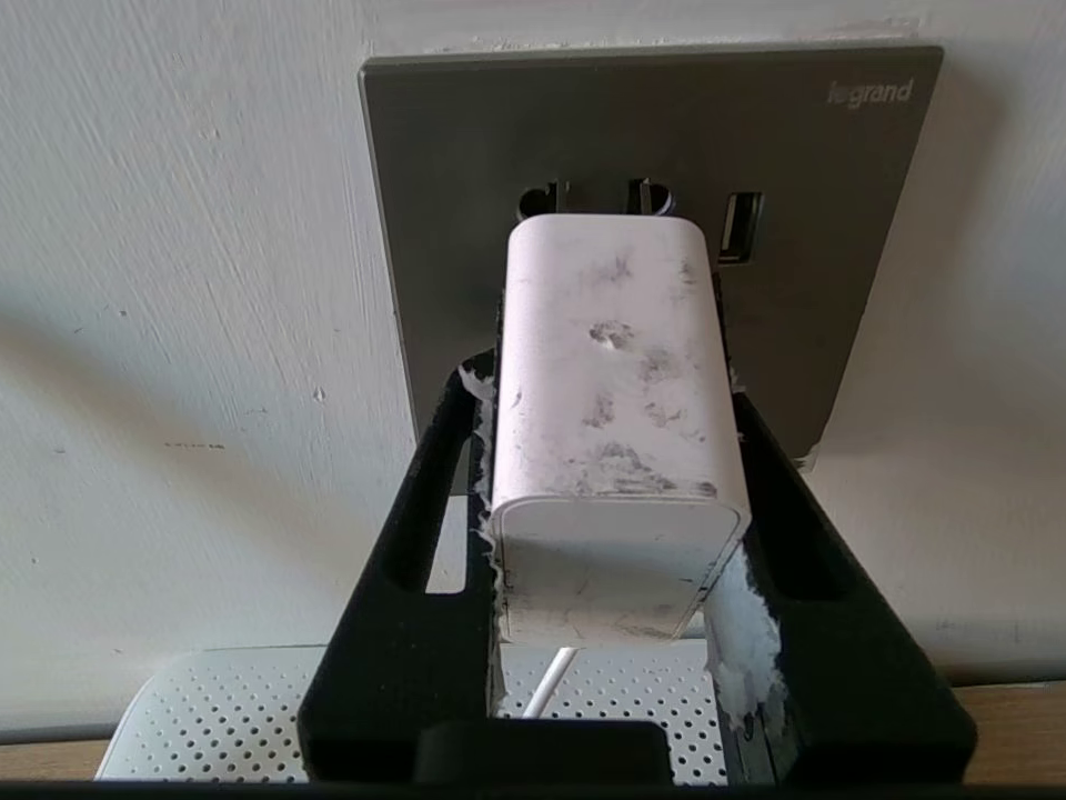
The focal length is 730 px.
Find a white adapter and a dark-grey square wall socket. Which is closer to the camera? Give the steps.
White adapter: pixel (619, 473), depth ≈ 8.5 cm
Dark-grey square wall socket: pixel (762, 137), depth ≈ 11.2 cm
Depths: 8.5 < 11.2
Closer: white adapter
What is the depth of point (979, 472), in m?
0.17
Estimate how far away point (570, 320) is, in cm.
9.5
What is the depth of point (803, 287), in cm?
12.8
